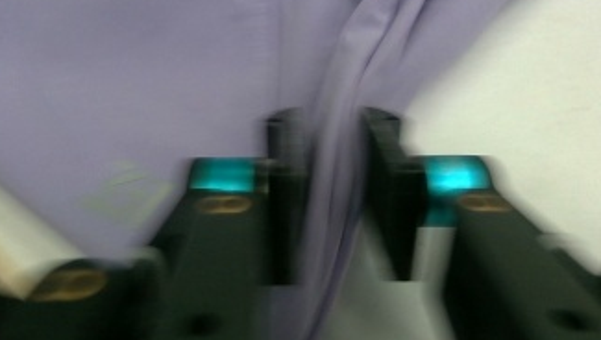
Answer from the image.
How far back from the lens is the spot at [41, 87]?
Roughly 13.3 centimeters.
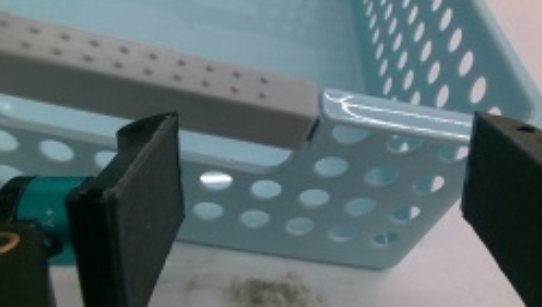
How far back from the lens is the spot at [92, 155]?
Roughly 13.2 centimeters.
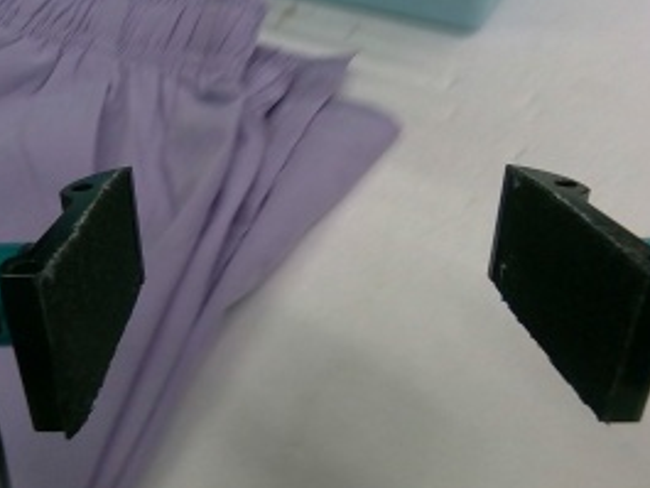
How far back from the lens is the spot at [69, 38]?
Roughly 19.7 centimeters.
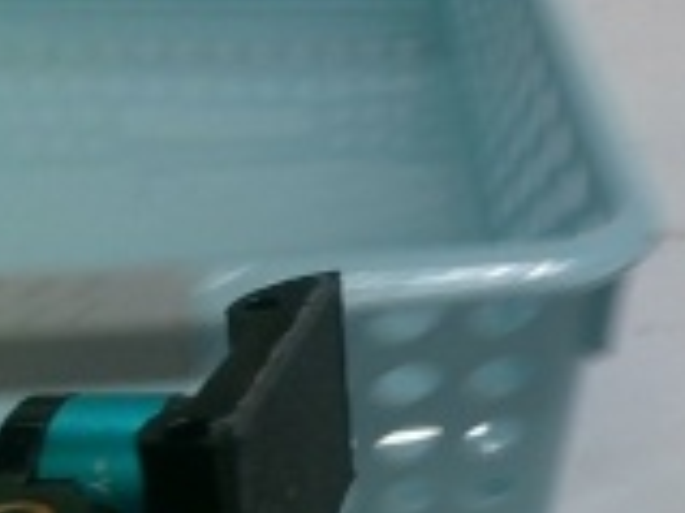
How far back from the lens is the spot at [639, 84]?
Roughly 34.8 centimeters.
